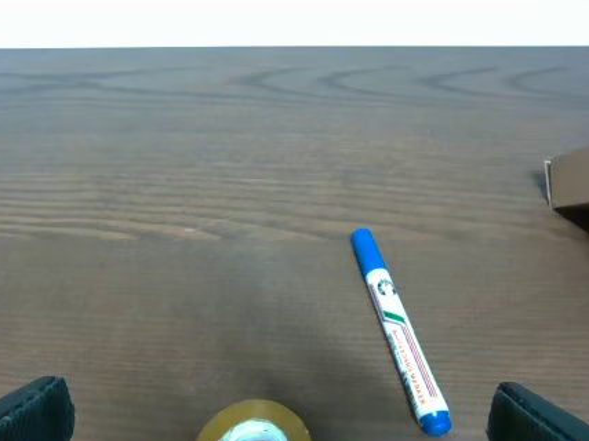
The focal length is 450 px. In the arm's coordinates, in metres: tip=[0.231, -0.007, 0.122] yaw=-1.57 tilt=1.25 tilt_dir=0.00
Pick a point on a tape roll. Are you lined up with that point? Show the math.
Tape roll: at (253, 422)
Going straight down, the gripper lands: below the image
Offset right in the image ≈ -0.011 m
Offset up in the image ≈ 0.050 m
Image right, in the arm's axes = (cos(yaw), sin(yaw)) = (cos(-1.57), sin(-1.57)) = (0.001, -1.000)
Image up, in the arm's axes = (-sin(yaw), cos(yaw)) = (1.000, 0.001)
Move = offset right × image right + offset up × image up = -0.011 × (0.001, -1.000) + 0.050 × (1.000, 0.001) = (0.050, 0.011) m
Goal = tip + move = (0.231, -0.007) + (0.050, 0.011) = (0.281, 0.004) m
Length of the move = √(0.050² + 0.011²) = 0.051 m
Lined up (within 0.02 m)? 0.051 ≥ 0.02, so no
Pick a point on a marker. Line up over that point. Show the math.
Marker: at (425, 394)
Going straight down, the gripper lands: below the image
Offset right in the image ≈ 0.076 m
Offset up in the image ≈ 0.065 m
Image right, in the arm's axes = (cos(yaw), sin(yaw)) = (cos(-1.57), sin(-1.57)) = (0.001, -1.000)
Image up, in the arm's axes = (-sin(yaw), cos(yaw)) = (1.000, 0.001)
Move = offset right × image right + offset up × image up = 0.076 × (0.001, -1.000) + 0.065 × (1.000, 0.001) = (0.065, -0.076) m
Goal = tip + move = (0.231, -0.007) + (0.065, -0.076) = (0.296, -0.083) m
Length of the move = √(0.065² + (-0.076)²) = 0.100 m
Lined up before moving (within 0.02 m)? 0.100 ≥ 0.02, so no
